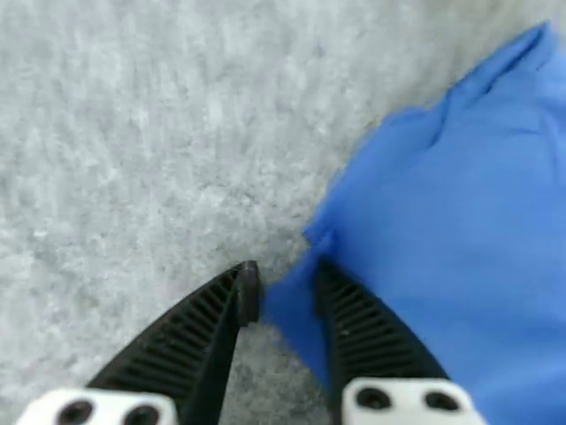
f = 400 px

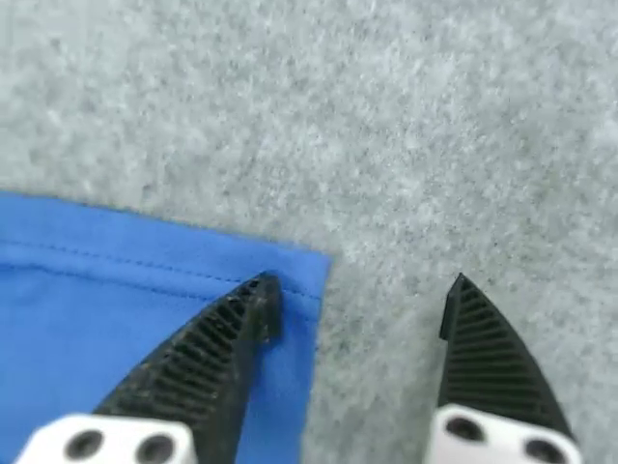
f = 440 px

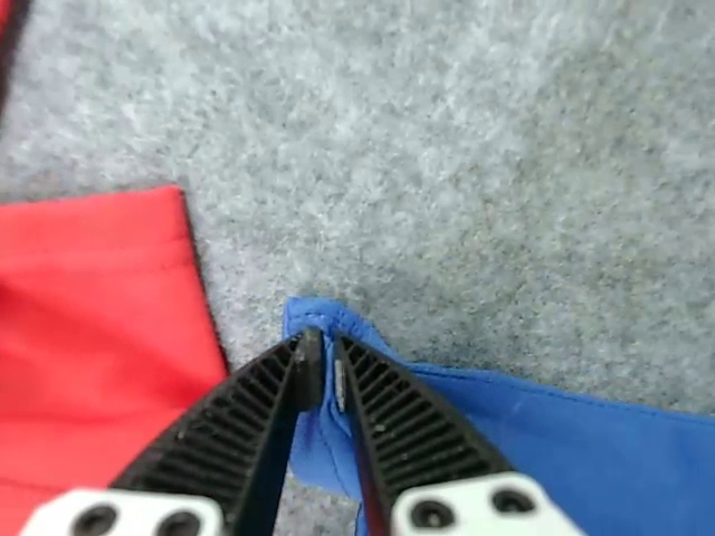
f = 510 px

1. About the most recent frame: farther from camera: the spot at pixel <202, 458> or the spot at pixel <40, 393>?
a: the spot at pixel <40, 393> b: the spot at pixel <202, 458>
a
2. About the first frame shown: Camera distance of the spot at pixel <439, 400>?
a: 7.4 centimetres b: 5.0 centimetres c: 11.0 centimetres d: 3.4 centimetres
a
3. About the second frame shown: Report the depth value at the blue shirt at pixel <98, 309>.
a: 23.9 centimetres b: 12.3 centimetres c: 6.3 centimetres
b
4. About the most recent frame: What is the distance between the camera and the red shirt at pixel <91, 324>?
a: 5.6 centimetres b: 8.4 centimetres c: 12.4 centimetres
c
